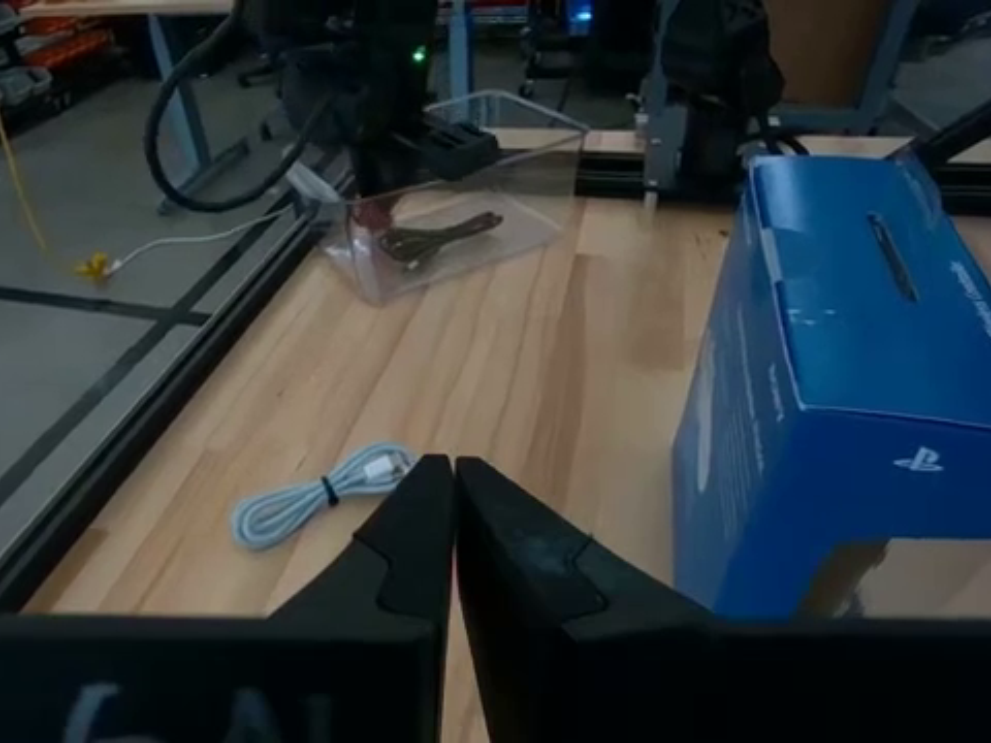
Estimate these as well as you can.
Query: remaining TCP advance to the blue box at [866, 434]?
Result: 6.5 cm
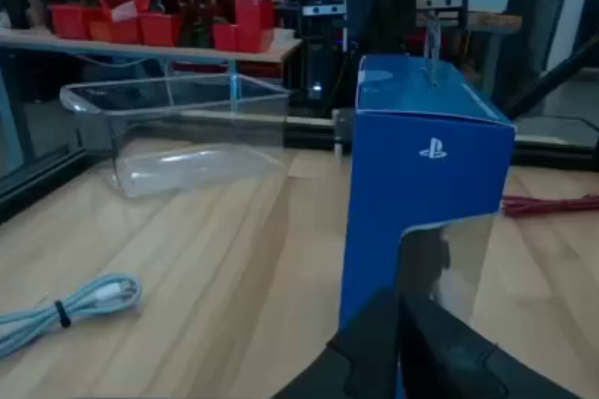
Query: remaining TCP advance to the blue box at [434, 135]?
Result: 9.4 cm
